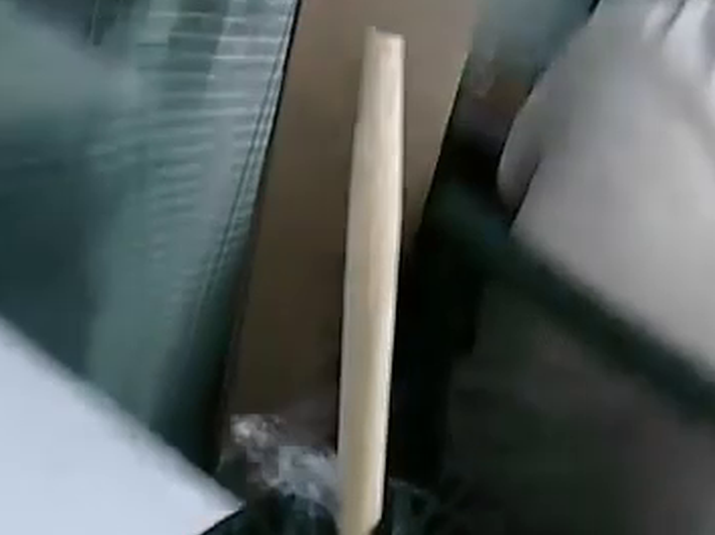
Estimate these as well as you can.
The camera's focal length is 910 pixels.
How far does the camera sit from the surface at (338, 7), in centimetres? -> Close to 100.1 centimetres.
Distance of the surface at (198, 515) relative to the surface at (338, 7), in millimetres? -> They're about 646 millimetres apart.
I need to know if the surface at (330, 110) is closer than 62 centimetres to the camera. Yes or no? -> no
